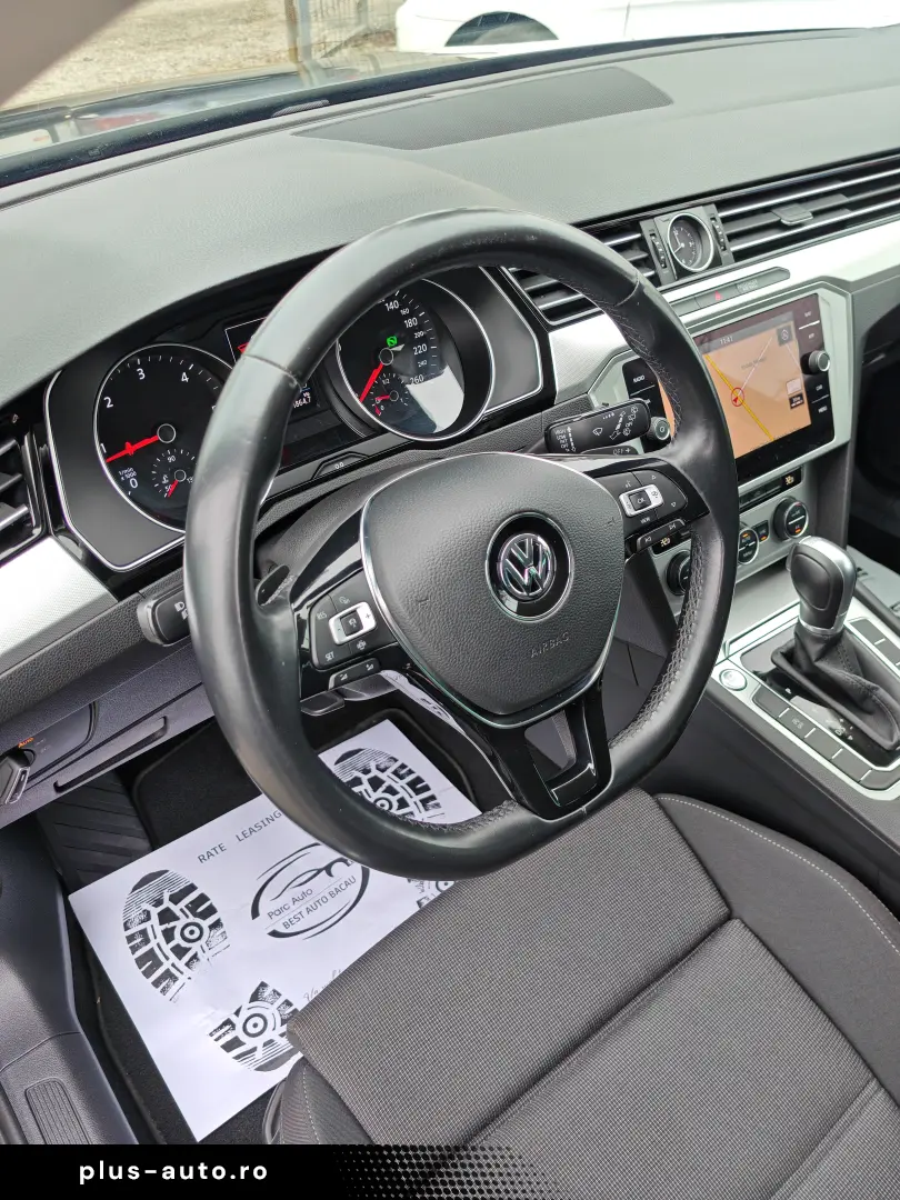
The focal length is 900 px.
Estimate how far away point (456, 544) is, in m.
0.488
